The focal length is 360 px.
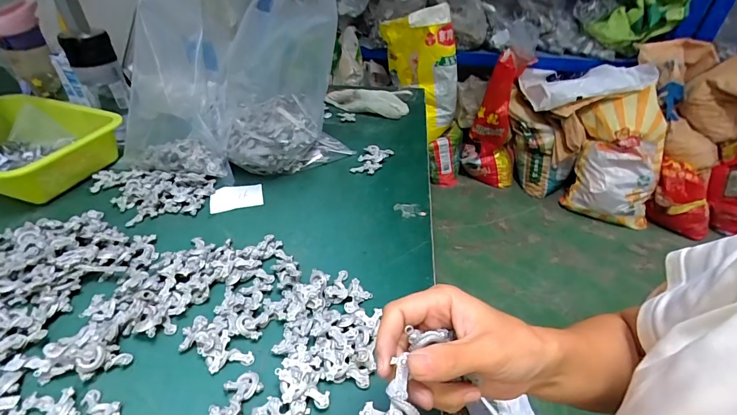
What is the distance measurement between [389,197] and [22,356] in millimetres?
435

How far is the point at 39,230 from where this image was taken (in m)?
0.454

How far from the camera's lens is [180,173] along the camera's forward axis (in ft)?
1.881

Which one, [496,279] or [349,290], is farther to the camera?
[496,279]

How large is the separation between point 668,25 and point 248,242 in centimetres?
216.1

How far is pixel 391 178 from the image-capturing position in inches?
22.71

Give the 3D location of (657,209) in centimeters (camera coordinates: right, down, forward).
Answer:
(129.7, 0.7, 163.4)

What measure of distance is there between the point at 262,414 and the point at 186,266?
19.8 cm

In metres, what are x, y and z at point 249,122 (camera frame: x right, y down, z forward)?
(-0.193, -0.137, 0.590)

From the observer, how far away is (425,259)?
0.448 meters

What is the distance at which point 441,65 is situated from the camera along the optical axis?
157.8 centimetres

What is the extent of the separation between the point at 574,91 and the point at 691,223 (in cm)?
80.1

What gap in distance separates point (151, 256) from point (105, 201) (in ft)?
0.539

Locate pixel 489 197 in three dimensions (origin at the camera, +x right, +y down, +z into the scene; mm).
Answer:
(631, -50, 1889)

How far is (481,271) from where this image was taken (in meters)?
1.467

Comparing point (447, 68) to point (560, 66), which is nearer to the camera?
point (447, 68)

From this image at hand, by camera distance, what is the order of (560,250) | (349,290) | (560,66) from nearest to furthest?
1. (349,290)
2. (560,250)
3. (560,66)

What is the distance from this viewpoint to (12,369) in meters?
0.331

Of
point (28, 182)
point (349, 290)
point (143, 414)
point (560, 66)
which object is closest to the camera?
point (143, 414)

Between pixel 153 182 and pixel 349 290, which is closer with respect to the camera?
pixel 349 290

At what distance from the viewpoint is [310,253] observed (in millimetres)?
452

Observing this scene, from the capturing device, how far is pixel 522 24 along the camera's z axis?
71.86 inches

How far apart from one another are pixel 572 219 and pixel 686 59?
0.827 metres
